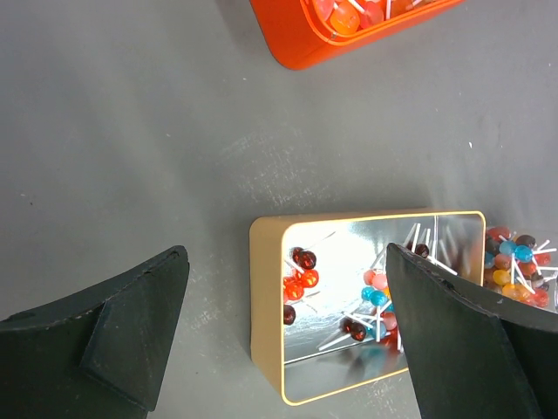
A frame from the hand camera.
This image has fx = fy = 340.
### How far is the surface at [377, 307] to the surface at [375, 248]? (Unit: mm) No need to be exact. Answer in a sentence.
It comes to 50 mm.

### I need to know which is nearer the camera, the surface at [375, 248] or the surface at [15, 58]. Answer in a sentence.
The surface at [15, 58] is the nearer one.

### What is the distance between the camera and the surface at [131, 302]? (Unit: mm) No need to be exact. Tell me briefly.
About 97 mm.

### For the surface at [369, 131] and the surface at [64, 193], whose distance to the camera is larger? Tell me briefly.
The surface at [369, 131].

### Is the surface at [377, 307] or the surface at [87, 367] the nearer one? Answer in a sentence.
The surface at [87, 367] is nearer.

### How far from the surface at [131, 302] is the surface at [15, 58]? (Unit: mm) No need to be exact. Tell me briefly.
About 163 mm, straight-line.

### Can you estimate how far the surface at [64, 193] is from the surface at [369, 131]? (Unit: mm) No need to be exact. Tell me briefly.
roughly 223 mm

